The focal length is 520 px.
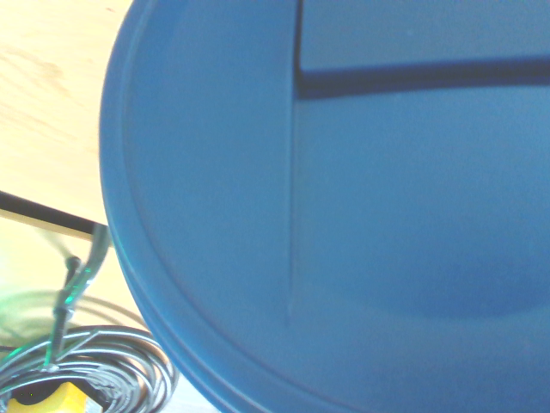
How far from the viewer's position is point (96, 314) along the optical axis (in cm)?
58.5

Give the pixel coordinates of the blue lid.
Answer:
(386, 214)

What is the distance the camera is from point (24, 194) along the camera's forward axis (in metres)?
0.354

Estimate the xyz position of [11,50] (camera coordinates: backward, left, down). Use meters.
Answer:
(-0.301, 0.151, -0.087)

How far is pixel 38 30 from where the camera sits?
11.71 inches

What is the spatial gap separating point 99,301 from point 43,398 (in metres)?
0.127

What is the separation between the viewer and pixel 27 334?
1.938ft

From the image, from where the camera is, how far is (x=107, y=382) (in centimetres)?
61.4

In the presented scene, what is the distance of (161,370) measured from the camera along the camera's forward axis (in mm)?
636

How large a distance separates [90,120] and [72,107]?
1.2 centimetres

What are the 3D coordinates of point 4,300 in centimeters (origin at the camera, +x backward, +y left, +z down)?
(-56.1, 28.9, 10.6)

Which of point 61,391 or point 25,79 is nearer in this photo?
point 25,79

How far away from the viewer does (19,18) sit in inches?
11.50

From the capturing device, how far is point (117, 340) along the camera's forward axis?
23.44 inches

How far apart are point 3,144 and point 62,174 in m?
0.039

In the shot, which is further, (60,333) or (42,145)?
(60,333)

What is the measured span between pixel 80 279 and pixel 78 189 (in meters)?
0.161
